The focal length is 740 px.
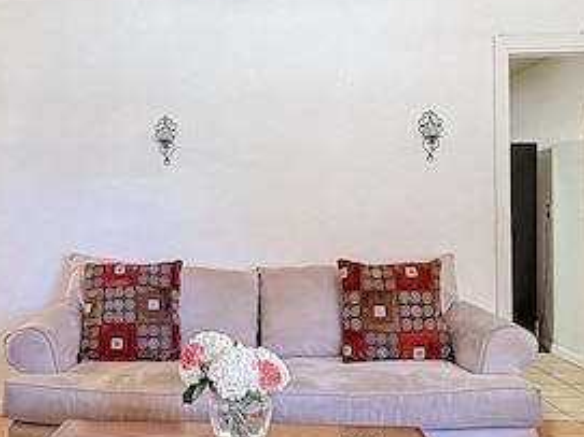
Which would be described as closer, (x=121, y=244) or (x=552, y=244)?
(x=121, y=244)

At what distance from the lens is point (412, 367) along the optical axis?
10.0ft

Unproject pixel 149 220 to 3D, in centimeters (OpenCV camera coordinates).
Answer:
(-78, 2, 396)

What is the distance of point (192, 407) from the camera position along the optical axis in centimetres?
261

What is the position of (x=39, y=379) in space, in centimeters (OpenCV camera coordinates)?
(-97, 62, 270)

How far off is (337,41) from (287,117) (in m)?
0.47

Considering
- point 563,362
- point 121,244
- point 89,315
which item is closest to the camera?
point 89,315

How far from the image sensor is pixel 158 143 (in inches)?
156

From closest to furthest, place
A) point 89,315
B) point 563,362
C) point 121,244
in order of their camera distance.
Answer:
point 89,315
point 121,244
point 563,362

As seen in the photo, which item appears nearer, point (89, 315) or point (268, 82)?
point (89, 315)

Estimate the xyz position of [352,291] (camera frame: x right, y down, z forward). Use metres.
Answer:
(0.26, 0.34, 3.34)

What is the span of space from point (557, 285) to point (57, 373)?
4478mm

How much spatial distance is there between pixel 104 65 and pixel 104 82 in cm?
9

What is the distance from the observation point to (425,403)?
2722 mm

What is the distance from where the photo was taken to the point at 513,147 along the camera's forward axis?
6.43 m

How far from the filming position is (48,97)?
3.97 metres

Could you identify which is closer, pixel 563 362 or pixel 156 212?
pixel 156 212

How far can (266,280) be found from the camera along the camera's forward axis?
3508mm

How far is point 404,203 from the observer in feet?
13.2

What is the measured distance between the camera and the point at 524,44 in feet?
13.2

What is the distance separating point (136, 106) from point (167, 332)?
1.37m

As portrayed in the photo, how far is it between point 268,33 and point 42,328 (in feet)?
6.62

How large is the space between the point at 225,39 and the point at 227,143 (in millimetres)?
547
